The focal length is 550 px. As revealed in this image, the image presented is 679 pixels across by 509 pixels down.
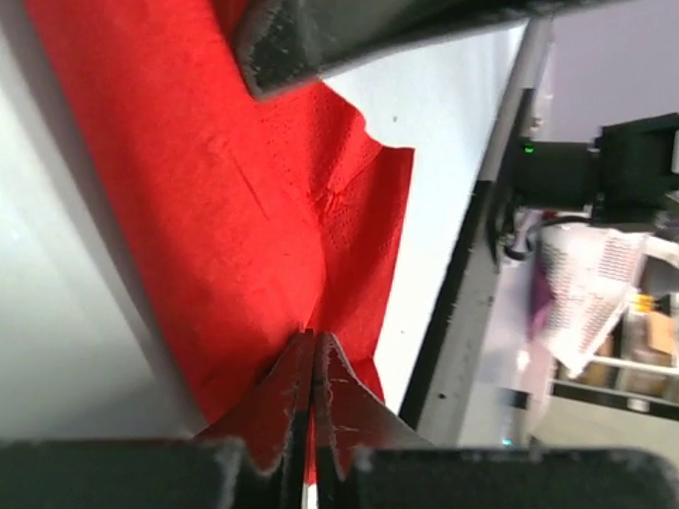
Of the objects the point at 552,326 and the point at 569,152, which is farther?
the point at 552,326

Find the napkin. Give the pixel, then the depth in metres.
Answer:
[212,179], 0.099 metres

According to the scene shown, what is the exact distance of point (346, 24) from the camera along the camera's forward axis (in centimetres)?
10.5

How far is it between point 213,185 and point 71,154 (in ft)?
0.08

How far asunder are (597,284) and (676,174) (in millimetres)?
667

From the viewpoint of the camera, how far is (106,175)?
0.295 ft

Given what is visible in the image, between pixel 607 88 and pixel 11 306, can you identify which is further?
pixel 607 88

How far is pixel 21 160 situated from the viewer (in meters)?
0.08

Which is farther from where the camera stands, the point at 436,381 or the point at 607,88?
the point at 607,88

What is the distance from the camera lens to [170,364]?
116 mm

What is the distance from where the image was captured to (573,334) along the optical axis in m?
1.02

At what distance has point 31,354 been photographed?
85mm

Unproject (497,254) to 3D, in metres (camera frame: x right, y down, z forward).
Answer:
(0.137, 0.000, 0.486)

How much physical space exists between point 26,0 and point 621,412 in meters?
4.71

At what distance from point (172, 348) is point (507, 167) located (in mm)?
419

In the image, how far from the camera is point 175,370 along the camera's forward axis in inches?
4.62

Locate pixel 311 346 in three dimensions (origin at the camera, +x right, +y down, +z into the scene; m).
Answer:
(-0.007, 0.022, 0.133)

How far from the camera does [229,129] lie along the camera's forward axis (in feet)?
0.33
